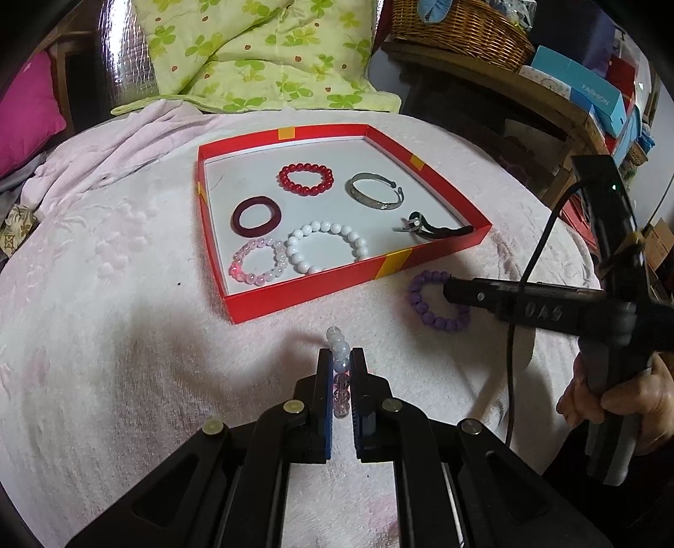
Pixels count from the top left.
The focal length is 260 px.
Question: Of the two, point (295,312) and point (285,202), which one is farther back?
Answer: Point (285,202)

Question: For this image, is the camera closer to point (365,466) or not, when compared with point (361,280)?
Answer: Yes

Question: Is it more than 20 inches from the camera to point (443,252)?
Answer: No

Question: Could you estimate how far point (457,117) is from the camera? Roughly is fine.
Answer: 31 inches

